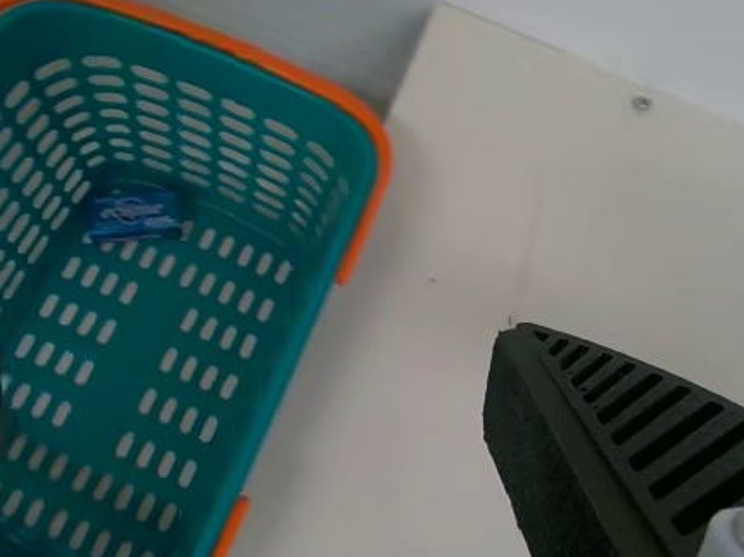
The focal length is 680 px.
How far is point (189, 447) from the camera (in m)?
0.525
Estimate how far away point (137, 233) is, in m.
0.565
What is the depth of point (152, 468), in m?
0.518
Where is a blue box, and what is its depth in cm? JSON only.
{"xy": [133, 212], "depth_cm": 56.6}
